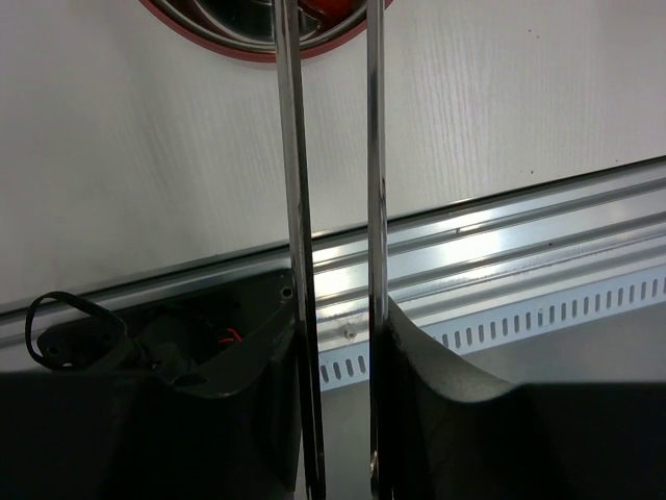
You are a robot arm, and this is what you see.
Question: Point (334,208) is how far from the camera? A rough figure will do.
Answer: The camera is 31 cm from point (334,208).

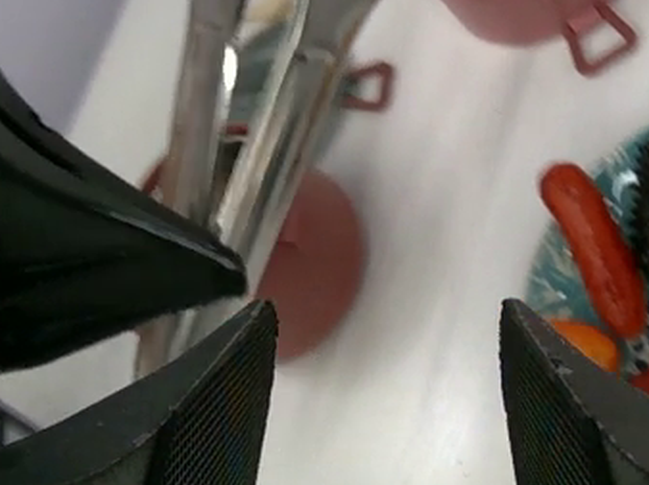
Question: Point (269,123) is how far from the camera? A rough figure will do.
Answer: The camera is 23 cm from point (269,123).

